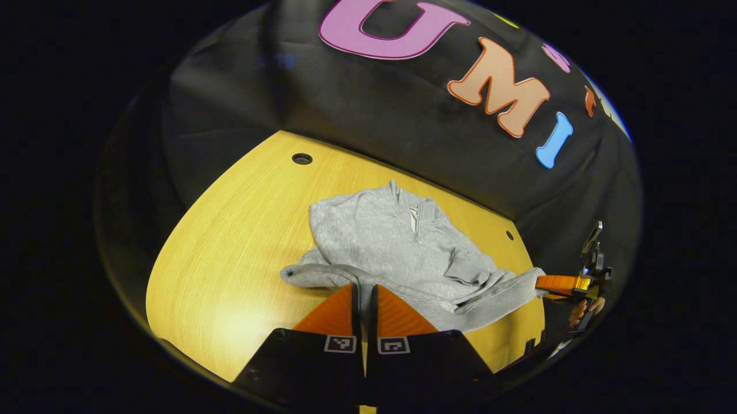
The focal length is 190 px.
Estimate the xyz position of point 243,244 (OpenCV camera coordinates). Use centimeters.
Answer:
(-19.9, 6.3, 24.1)

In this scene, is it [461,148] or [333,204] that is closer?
[333,204]

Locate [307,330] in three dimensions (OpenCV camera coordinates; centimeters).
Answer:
(-3.2, 7.2, 7.3)

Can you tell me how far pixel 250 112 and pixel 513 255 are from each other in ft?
3.314

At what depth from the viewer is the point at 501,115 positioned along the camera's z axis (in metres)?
0.327

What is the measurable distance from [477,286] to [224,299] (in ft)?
1.471

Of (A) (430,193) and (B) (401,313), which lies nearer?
(B) (401,313)

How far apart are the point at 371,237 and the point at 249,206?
239 mm

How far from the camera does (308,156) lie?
1.519ft

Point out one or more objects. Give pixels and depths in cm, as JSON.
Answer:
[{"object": "bench", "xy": [230, 242], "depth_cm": 23.2}]

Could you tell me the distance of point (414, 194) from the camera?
526mm

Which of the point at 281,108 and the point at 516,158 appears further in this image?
the point at 516,158

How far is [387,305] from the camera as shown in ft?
0.349

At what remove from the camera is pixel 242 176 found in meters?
0.333

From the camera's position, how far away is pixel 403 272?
295 millimetres

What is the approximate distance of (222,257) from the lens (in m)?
0.209

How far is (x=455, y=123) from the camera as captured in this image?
1.255 feet

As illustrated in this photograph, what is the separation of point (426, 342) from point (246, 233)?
30.2cm
